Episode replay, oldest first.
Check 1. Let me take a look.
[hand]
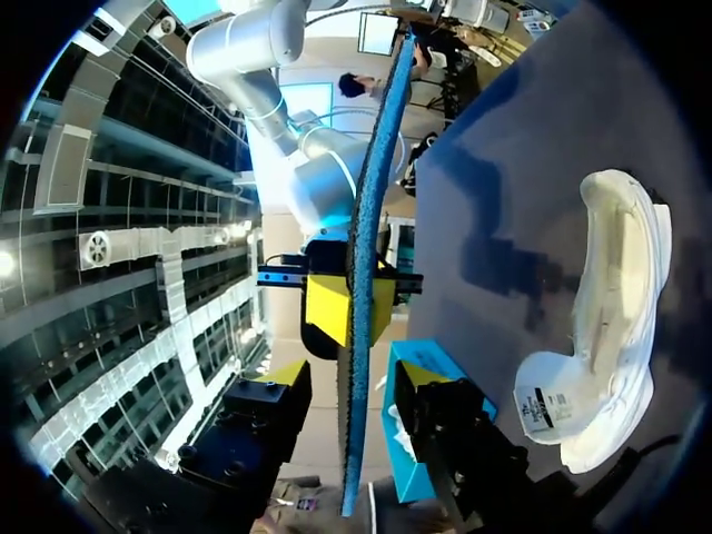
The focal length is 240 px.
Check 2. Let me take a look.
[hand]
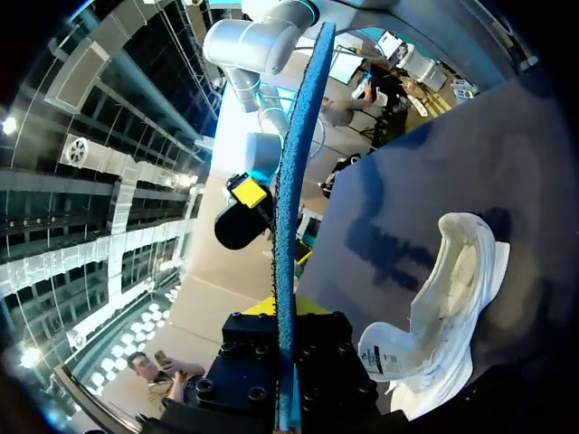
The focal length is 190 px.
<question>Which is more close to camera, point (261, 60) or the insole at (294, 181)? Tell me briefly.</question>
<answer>I'd say the insole at (294, 181).</answer>
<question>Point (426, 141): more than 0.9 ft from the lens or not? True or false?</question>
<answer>True</answer>
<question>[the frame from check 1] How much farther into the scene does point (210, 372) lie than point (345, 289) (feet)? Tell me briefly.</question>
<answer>15.9 ft farther.</answer>
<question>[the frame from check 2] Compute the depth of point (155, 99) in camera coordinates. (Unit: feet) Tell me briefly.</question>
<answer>10.4 ft or so.</answer>
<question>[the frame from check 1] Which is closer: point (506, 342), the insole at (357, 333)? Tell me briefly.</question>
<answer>The nearer one is the insole at (357, 333).</answer>
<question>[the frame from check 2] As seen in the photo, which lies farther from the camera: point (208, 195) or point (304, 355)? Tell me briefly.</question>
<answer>Point (208, 195) is further away.</answer>
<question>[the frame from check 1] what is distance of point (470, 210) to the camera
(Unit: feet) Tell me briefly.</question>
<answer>I'd say 1.6 ft.</answer>
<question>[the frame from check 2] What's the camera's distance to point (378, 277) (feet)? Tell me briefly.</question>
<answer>It's roughly 1.3 ft from the lens.</answer>
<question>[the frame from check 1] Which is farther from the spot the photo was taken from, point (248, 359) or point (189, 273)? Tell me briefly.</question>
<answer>Point (248, 359), I'd say.</answer>
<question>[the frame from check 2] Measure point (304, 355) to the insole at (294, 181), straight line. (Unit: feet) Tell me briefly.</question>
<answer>That's roughly 0.2 ft.</answer>
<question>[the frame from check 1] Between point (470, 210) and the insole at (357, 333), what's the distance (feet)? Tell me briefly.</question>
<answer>It's about 1.7 ft.</answer>
